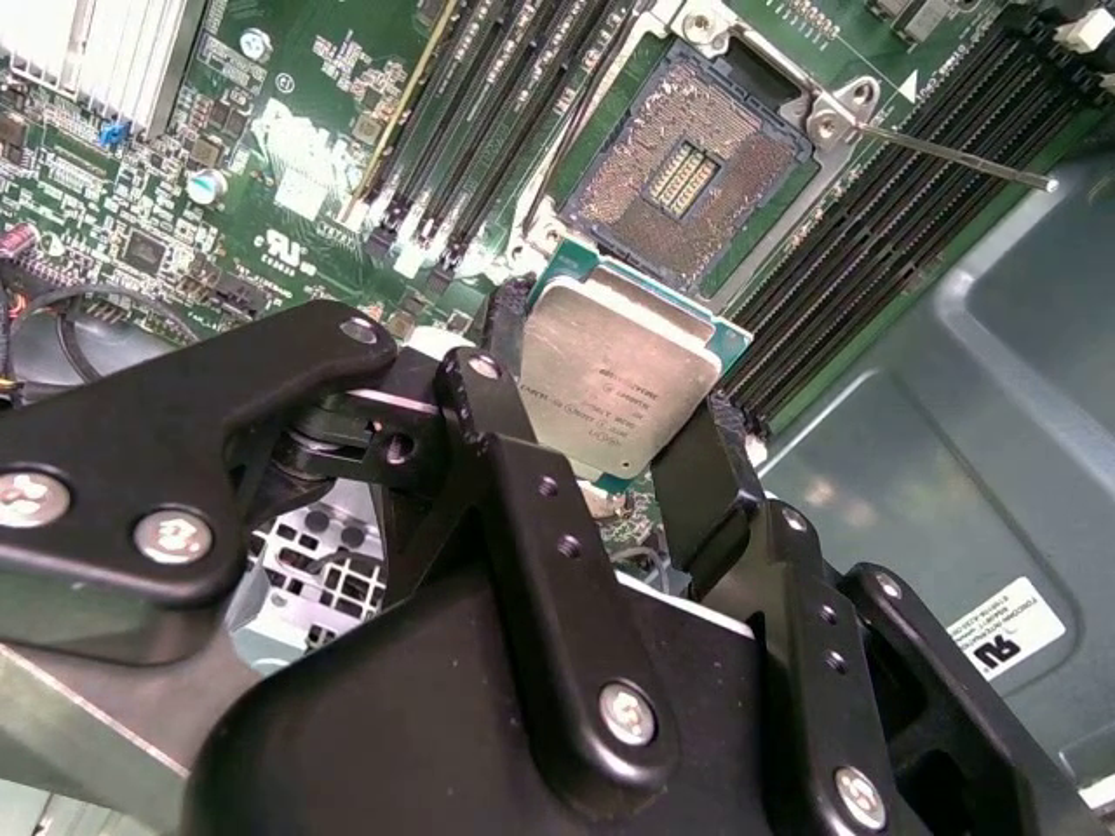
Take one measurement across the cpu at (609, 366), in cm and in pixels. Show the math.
True size: about 4.3 cm
Edge pixels: (526, 316), (690, 415)
Size in the image = sqrt((690 - 526)^2 + (415 - 316)^2) = 192 px
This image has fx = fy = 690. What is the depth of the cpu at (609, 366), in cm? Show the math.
Distance = focal length * true size / size in the image = 690 * 4.3 / 192 = 15.5 cm
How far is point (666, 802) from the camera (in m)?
0.065
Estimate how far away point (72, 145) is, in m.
0.203
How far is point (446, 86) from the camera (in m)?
0.191
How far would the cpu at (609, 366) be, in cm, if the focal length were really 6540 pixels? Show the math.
Distance = focal length * true size / size in the image = 6540 * 4.3 / 192 = 146.5 cm
